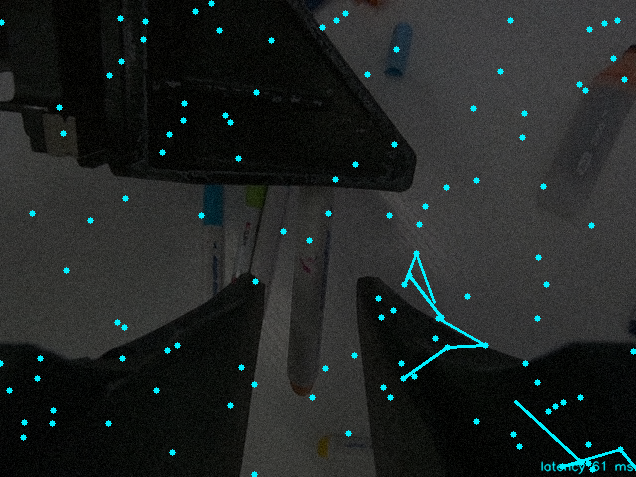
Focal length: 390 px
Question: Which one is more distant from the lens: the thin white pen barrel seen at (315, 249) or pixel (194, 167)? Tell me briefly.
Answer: The thin white pen barrel seen at (315, 249), by depth.

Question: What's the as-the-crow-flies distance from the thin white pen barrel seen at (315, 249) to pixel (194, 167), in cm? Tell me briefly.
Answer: About 4.7 centimeters, straight-line.

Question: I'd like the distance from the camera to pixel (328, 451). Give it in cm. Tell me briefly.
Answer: 23.1 centimeters.

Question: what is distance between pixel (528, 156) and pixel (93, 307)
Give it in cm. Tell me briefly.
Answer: I'd say 30.4 centimeters.

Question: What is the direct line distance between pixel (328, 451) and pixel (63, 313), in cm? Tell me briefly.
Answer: Estimated: 20.9 centimeters.

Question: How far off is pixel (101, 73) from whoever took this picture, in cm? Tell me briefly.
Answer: The camera is 9.6 centimeters from pixel (101, 73).

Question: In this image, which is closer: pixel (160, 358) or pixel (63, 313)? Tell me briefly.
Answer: Going with pixel (160, 358).

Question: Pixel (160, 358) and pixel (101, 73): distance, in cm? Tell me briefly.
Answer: Around 7.2 centimeters.

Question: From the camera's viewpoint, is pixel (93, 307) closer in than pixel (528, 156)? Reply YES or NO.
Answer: NO

